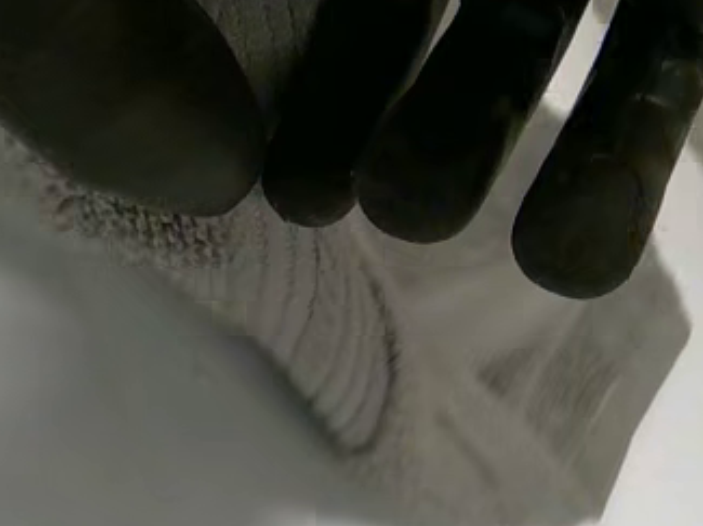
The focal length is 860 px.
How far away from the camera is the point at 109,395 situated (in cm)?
19.3

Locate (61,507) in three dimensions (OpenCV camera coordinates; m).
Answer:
(-0.060, 0.050, 0.170)

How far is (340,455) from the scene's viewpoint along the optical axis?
231 millimetres

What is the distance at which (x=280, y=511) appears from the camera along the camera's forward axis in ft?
0.676

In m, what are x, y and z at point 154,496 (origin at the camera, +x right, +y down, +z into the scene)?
(-0.044, 0.052, 0.186)

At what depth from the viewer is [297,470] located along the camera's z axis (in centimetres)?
21.8

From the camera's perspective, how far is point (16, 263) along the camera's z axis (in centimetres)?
19.7

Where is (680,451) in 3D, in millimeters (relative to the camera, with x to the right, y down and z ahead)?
(139, 80, 364)

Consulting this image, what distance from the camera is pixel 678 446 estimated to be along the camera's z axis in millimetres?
365

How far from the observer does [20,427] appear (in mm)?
174

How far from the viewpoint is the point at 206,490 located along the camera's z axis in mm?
196

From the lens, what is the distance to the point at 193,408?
207mm
